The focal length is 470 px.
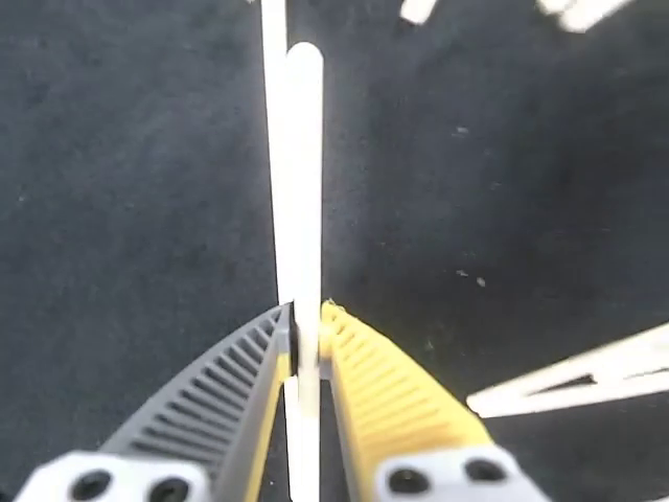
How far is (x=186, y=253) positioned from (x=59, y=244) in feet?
0.129

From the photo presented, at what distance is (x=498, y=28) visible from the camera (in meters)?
0.121

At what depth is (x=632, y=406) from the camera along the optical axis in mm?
174

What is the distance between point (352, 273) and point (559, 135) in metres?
0.071

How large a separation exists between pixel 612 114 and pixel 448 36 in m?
0.051

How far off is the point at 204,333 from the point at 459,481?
0.361ft

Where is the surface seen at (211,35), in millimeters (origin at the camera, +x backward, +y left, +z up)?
(-123, 29, 54)

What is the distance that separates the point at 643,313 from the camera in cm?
15.7

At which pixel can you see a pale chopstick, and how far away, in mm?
(303, 158), 101 mm

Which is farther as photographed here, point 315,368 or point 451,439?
point 315,368

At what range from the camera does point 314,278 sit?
0.383ft

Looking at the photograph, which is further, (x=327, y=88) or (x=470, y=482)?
(x=327, y=88)

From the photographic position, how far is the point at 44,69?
0.417ft

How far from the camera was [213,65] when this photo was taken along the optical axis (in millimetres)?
126

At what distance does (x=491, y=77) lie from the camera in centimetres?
12.6

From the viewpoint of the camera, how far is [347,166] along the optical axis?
13.7cm

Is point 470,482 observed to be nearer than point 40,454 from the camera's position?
Yes

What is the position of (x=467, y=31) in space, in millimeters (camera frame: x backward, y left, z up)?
(-121, -37, 54)
